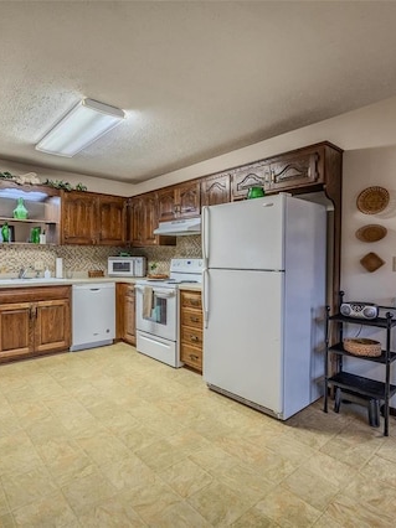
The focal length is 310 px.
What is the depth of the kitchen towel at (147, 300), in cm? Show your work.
Edge pixels: (147, 286), (147, 319)
True size ≈ 40.4 cm
Apparent size = 319 - 286 = 33 px
Depth = focal length · true size / apparent size = 310 · 40.4 / 33 = 379.5 cm
